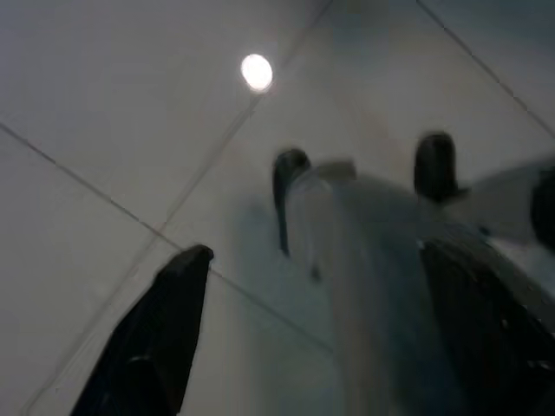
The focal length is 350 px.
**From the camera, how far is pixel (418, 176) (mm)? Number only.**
517

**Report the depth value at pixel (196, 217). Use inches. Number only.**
22.8

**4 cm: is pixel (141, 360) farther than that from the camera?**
yes

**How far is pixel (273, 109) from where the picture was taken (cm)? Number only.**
57.7

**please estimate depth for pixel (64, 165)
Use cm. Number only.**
55.4

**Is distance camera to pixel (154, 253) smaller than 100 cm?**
yes

